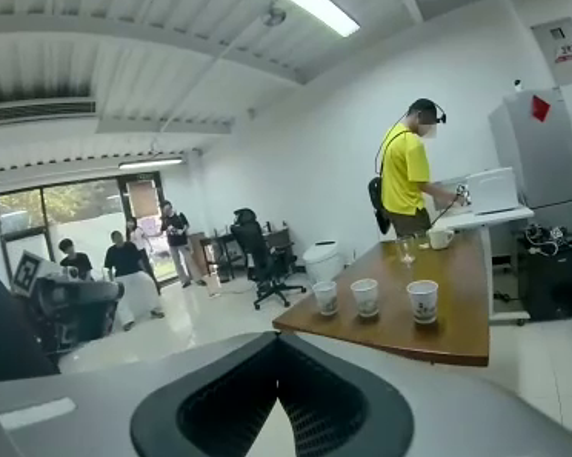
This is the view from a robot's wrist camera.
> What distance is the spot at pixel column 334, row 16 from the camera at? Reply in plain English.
Roughly 1.4 metres from the viewpoint.
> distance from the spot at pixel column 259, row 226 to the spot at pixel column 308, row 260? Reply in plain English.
About 0.7 metres apart.
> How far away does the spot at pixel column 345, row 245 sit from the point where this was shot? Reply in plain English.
About 3.1 metres.
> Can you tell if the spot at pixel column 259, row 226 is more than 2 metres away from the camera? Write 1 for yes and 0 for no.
1
